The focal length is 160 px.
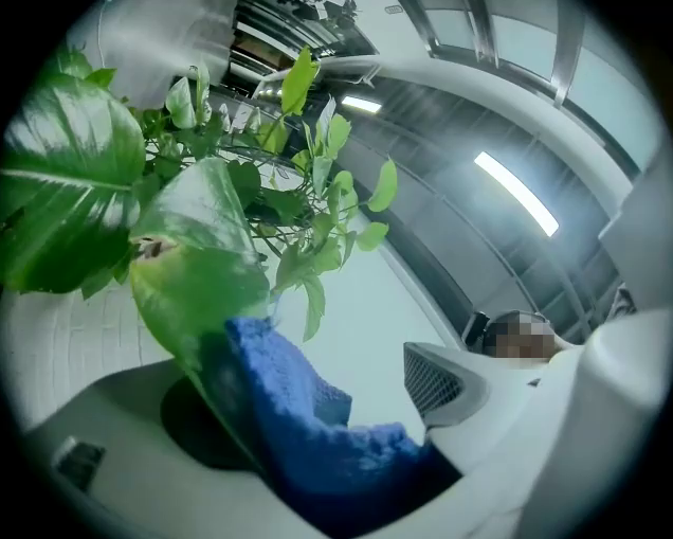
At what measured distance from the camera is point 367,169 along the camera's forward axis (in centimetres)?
224.8

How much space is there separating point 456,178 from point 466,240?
3.030ft

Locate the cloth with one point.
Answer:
[306, 420]

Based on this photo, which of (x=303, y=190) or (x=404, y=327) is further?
(x=404, y=327)

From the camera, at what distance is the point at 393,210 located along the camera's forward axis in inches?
81.25

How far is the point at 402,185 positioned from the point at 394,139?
1.116m

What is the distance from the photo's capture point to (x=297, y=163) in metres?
0.469

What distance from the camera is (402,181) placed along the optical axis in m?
1.923

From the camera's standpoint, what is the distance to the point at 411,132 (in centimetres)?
197.4

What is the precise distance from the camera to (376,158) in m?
2.131

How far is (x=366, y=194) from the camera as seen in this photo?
234.1 cm

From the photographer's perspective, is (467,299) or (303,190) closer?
(303,190)

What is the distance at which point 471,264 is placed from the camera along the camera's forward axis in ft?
4.892

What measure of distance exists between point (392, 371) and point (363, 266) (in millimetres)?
815

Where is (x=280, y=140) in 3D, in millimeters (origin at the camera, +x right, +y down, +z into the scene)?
(-162, -378, 375)

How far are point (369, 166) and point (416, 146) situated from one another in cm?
83.3

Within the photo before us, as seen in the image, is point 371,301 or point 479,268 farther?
point 479,268

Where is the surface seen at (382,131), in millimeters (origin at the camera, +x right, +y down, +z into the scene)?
(837, -2493, 2286)
